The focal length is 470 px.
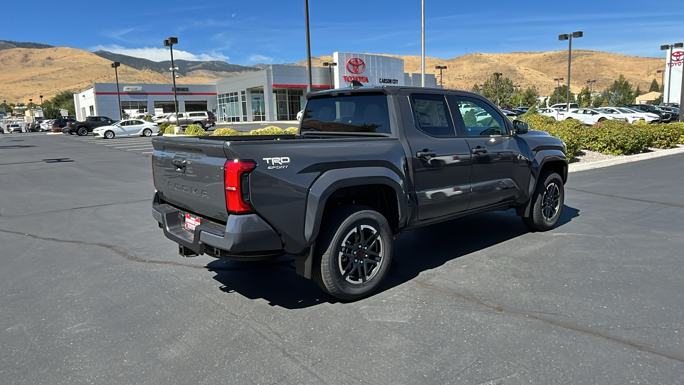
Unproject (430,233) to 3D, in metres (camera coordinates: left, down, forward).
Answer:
(-1.23, 0.57, 6.56)

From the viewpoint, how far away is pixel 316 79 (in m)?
57.8

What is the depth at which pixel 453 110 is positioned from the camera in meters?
5.25

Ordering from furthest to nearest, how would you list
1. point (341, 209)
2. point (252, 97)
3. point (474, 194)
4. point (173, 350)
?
point (252, 97) > point (474, 194) > point (341, 209) > point (173, 350)

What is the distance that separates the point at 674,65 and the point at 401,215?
75.7m

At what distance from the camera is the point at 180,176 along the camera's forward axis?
4.15 m

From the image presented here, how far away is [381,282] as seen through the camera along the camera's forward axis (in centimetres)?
460

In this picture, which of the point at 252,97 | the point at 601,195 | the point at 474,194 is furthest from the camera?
the point at 252,97

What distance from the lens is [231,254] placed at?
3.80m

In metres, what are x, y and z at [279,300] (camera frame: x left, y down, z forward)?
(0.56, 0.98, 4.29)

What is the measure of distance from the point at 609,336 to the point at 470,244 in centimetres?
253

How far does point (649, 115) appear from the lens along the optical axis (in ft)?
107

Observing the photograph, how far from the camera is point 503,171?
5.57 metres

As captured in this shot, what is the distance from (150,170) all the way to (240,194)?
11.9m

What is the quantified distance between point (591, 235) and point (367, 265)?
3.63m

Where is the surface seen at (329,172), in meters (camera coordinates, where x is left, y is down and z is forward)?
(0.11, -0.17, 3.95)

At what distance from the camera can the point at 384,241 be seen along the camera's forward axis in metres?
4.40

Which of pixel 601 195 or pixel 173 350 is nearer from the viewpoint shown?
pixel 173 350

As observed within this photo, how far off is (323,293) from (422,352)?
1388 millimetres

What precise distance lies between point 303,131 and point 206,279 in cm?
205

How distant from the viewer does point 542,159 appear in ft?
20.1

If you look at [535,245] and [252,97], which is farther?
[252,97]

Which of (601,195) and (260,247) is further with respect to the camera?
(601,195)
